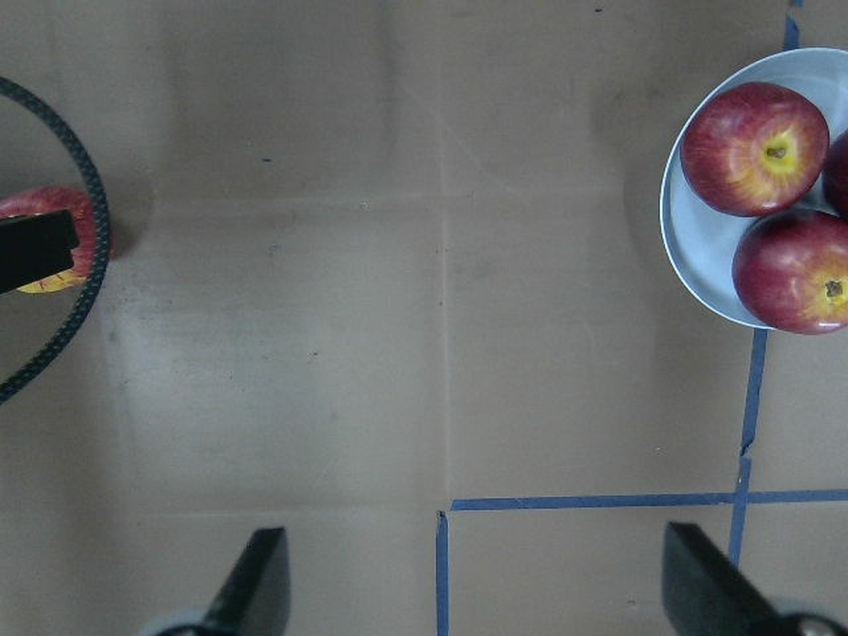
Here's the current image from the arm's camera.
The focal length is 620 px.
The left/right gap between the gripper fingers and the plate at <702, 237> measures 7 in to the right.
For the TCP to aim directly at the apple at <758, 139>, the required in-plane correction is 7 in to the right and 6 in up.
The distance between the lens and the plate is 17 in.
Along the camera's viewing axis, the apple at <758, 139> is 14 in out.
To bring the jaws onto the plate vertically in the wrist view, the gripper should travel 3 in up.
